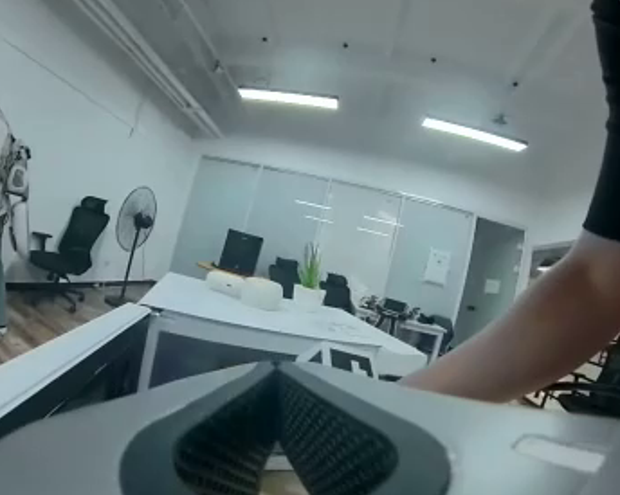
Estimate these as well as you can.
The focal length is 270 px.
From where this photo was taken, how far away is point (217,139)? 13.5 ft
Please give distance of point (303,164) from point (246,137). 3.5 ft
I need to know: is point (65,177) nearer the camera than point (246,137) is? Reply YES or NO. YES
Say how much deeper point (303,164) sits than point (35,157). 7.6 ft
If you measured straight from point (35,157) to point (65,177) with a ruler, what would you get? 1.4 ft
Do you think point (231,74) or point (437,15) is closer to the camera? point (437,15)
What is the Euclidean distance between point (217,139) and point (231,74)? 3.7 ft
